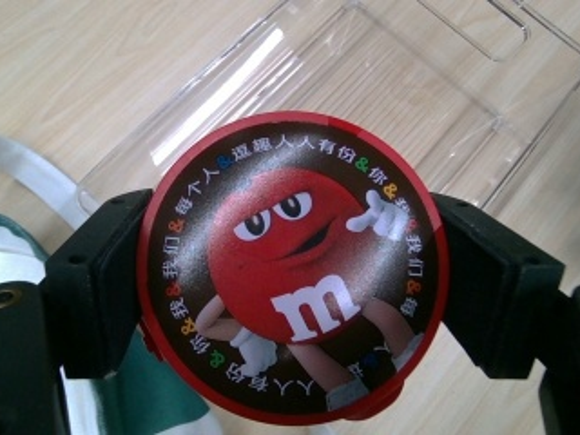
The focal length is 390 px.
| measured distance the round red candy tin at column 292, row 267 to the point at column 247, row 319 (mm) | 15 |
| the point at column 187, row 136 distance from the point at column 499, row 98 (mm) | 242 |
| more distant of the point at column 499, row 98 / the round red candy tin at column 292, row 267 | point at column 499, row 98 |
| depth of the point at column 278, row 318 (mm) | 84 |
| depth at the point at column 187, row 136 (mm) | 279 |
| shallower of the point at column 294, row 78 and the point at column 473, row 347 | point at column 473, row 347 |
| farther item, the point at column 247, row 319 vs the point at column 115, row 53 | point at column 115, row 53 |
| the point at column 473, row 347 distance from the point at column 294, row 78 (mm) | 253 |
